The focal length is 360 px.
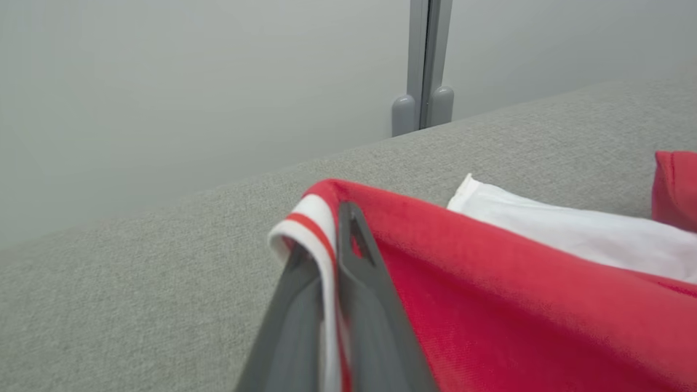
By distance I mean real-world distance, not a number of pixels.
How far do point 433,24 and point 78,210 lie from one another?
59.7 cm

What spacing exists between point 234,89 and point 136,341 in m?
0.371

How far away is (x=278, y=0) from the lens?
0.421 metres

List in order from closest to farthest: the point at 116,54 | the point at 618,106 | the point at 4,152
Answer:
the point at 618,106, the point at 116,54, the point at 4,152

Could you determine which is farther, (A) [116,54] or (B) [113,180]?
(B) [113,180]

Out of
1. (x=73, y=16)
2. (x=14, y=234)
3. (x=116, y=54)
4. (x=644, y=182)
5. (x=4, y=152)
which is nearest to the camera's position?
(x=644, y=182)

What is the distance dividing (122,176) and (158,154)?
67 mm

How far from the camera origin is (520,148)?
274 mm

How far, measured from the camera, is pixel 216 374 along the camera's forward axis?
0.539ft

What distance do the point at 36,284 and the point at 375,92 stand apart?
451 mm

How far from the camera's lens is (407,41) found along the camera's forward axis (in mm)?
499

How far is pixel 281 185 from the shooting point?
0.273m

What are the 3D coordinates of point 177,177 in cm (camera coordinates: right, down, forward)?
(-26.3, -2.8, 54.2)

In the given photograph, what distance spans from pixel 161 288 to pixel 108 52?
1.144 feet

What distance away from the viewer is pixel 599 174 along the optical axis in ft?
0.782

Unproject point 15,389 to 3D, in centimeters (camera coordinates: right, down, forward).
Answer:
(-16.7, 9.8, 17.0)

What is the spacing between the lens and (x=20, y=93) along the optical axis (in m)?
0.410

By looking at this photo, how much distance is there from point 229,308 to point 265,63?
36.6 cm

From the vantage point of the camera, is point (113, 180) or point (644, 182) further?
point (113, 180)

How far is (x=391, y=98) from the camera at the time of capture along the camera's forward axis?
1.810 ft

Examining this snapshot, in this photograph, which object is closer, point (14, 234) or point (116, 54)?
point (116, 54)

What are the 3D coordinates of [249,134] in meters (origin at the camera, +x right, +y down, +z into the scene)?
(-0.147, -0.092, 0.526)

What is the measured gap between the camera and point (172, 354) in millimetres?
175
